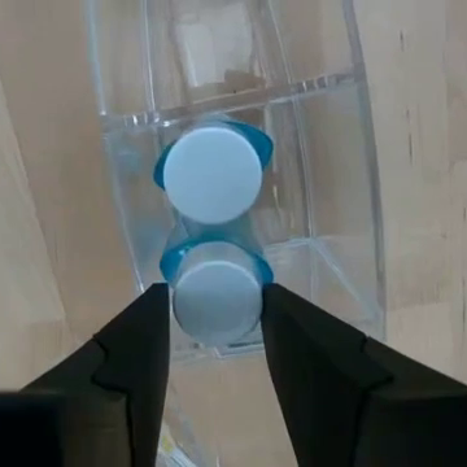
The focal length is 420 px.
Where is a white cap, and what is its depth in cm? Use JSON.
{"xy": [213, 170], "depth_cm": 9.6}
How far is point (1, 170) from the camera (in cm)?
19.6
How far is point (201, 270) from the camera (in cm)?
10.3
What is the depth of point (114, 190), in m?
0.20
